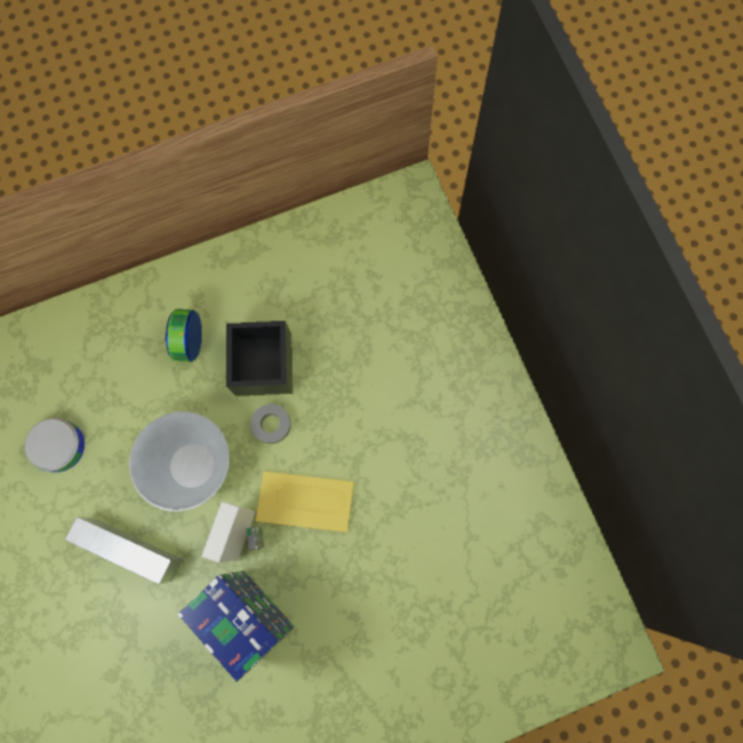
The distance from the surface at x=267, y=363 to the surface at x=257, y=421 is 10.0 centimetres.
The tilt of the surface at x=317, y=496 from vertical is 90 deg.
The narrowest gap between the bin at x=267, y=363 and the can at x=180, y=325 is 5.5 centimetres.
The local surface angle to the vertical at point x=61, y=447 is 90 deg.
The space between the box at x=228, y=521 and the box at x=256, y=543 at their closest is 0.8 centimetres.
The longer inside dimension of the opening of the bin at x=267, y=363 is 8.7 centimetres.
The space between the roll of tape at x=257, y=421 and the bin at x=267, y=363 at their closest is 1.9 centimetres.
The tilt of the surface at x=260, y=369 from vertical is 90 deg.
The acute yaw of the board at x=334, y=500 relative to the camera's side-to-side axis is 7 deg.
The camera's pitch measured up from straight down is 14 deg.
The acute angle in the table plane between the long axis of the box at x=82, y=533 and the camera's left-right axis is 24 deg.
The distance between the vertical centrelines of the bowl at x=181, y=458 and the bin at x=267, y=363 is 20.1 centimetres.
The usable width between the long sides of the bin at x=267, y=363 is 7.6 centimetres.
